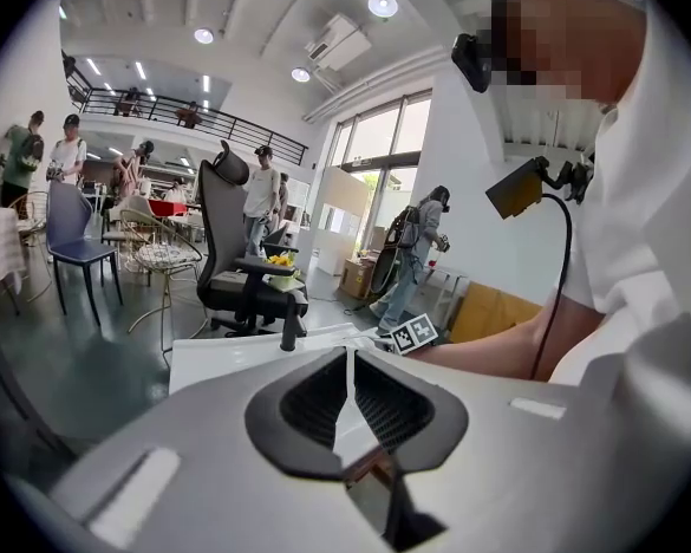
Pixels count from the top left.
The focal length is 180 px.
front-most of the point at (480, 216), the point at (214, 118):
The point at (480, 216)
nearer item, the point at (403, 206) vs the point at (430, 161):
The point at (430, 161)
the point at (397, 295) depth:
5.6 feet
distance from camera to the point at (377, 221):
11.9 feet
